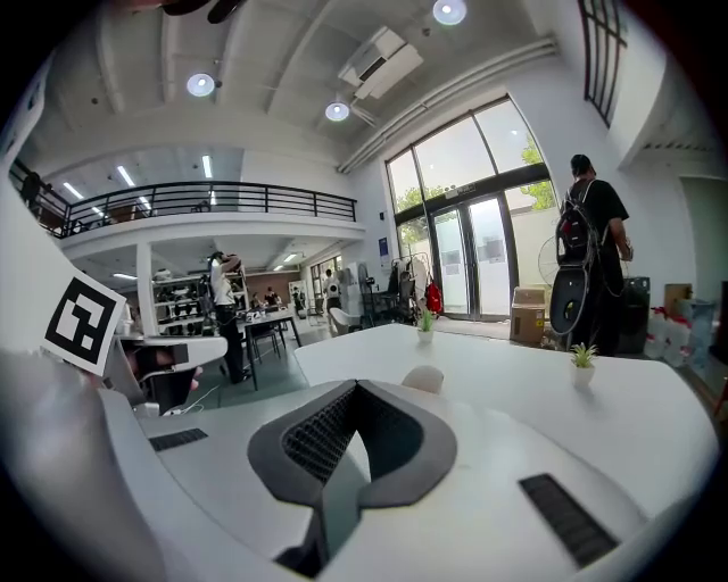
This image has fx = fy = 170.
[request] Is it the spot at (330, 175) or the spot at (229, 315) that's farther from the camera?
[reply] The spot at (330, 175)
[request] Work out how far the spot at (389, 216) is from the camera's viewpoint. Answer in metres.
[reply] 4.0 meters
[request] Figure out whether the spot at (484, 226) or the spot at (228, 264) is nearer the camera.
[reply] The spot at (228, 264)
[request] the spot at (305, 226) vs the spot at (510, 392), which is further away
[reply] The spot at (305, 226)
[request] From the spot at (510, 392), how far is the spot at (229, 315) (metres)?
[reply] 2.2 meters
